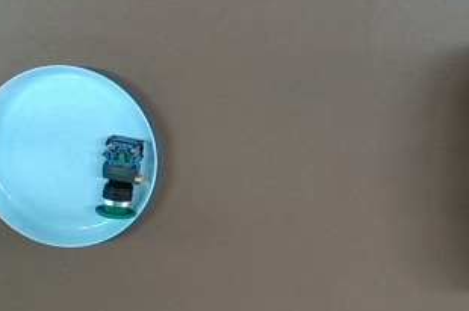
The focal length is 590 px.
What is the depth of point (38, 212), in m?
0.60
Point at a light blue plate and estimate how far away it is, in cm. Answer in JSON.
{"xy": [41, 132], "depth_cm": 59.0}
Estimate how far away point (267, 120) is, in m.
0.58
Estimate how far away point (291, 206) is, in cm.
59.7
